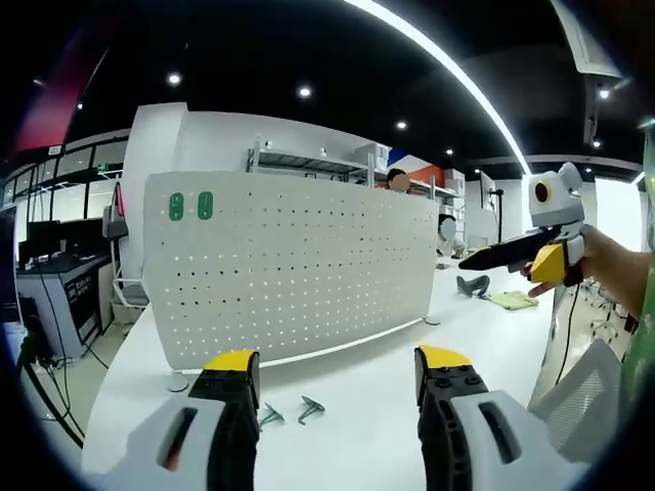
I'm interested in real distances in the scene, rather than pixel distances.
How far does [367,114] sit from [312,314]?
3362 millimetres

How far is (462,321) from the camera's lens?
57.9 cm

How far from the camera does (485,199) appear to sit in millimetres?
1633

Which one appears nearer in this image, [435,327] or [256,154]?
[435,327]

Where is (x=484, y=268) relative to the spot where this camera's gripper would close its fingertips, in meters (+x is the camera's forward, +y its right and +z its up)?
(0.090, 0.185, 0.028)

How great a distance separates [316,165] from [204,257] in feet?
8.364

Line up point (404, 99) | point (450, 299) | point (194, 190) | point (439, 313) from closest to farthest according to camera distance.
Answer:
point (194, 190)
point (439, 313)
point (450, 299)
point (404, 99)

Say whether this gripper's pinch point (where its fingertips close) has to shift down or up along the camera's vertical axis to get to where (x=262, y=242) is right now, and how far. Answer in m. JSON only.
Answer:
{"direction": "up", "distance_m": 0.063}

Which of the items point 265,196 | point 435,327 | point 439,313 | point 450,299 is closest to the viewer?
point 265,196

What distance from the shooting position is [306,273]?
406 mm

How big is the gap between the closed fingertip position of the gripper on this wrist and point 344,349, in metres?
0.389

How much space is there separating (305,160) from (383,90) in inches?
59.38

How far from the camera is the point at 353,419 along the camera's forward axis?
0.831 ft

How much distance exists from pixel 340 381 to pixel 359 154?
310.7cm

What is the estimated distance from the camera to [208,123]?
2.114m

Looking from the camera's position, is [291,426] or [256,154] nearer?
[291,426]

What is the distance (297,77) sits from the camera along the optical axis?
6.657 ft

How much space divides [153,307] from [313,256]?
32.0 cm

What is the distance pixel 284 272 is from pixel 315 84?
9.318 feet

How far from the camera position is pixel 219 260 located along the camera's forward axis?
324 millimetres

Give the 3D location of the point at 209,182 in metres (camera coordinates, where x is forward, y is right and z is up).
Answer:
(0.298, -0.201, 0.110)

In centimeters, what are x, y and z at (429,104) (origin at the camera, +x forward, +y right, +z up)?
(248.4, 145.0, 219.3)

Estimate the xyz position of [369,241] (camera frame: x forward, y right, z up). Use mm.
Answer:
(473, 81, 18)

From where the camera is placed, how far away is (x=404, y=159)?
3.884 metres

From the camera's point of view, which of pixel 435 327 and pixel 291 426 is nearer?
pixel 291 426

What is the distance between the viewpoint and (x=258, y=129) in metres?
2.473

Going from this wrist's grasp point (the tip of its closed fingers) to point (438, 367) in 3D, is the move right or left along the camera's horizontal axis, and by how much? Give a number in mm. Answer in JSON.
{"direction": "right", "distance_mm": 50}
